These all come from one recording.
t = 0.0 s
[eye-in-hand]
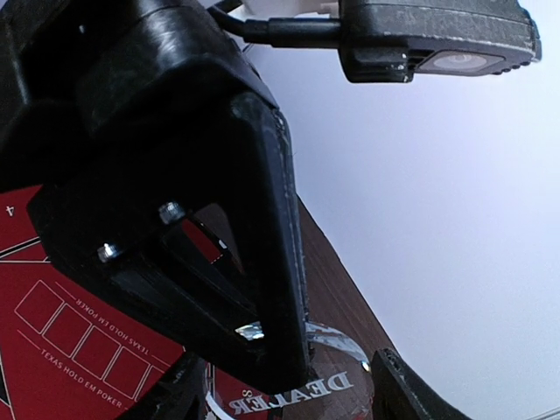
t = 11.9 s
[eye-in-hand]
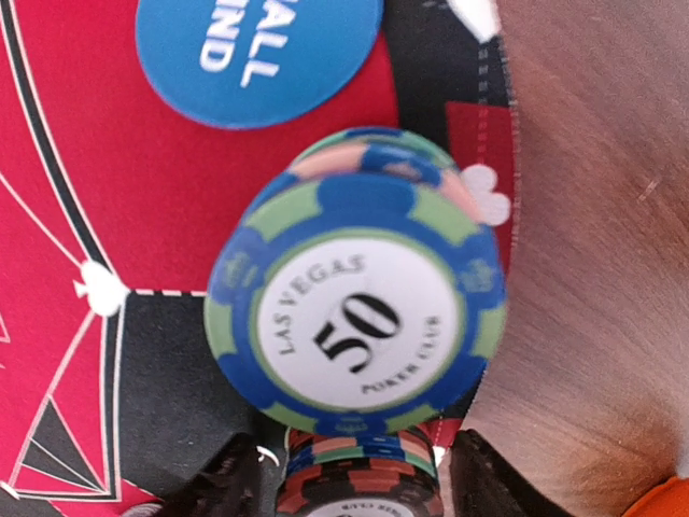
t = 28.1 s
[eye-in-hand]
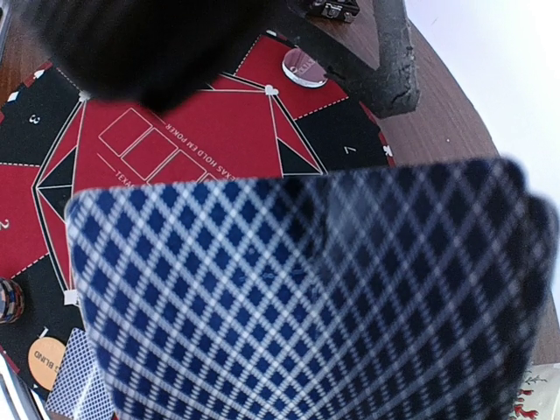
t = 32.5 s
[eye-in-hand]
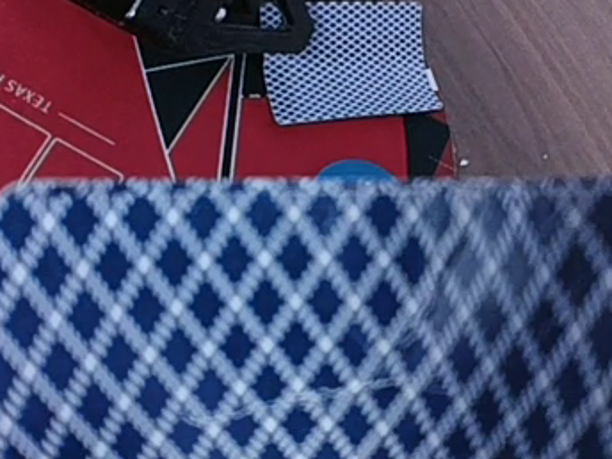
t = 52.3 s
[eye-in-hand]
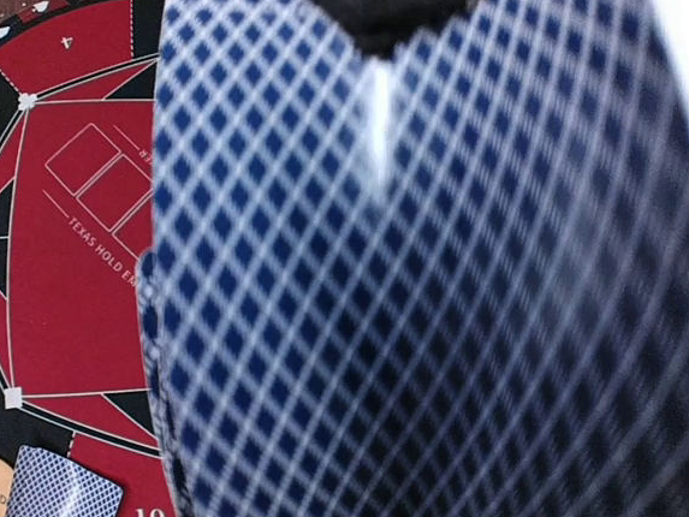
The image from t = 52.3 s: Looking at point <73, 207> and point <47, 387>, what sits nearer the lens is point <47, 387>.
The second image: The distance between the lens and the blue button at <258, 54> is 6.0 cm.
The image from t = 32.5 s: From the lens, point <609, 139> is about 32.8 cm away.
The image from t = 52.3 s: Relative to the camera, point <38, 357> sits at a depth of 19.7 cm.
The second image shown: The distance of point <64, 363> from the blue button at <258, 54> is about 10.5 cm.
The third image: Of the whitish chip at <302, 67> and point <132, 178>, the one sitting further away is the whitish chip at <302, 67>.
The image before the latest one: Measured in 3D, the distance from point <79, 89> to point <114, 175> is 4.4 cm.
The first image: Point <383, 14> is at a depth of 5.0 cm.
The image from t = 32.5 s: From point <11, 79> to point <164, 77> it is 7.0 cm.
